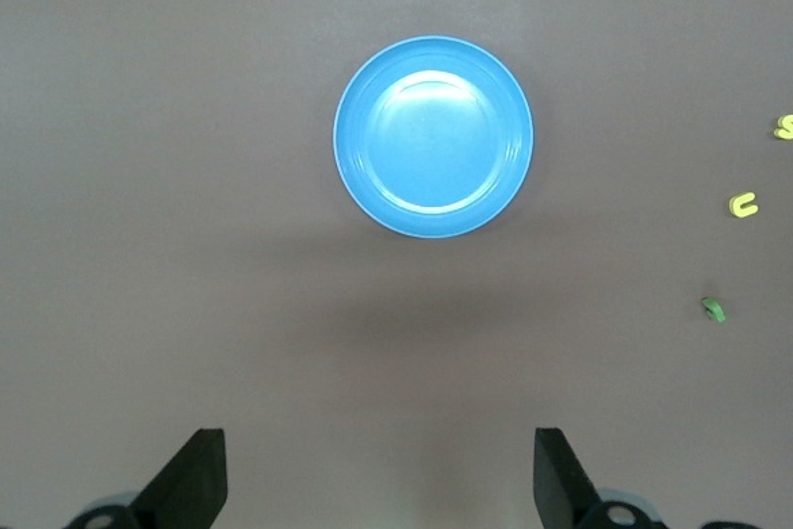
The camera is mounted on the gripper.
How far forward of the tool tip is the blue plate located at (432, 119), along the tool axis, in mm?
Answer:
383 mm in the pointing direction.
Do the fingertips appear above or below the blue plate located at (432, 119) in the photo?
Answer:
The fingertips appear below the blue plate located at (432, 119) in the photo.
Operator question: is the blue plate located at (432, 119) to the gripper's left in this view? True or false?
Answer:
false
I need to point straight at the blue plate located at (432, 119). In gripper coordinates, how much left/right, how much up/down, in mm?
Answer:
The gripper should go 28 mm to the right and 153 mm up.
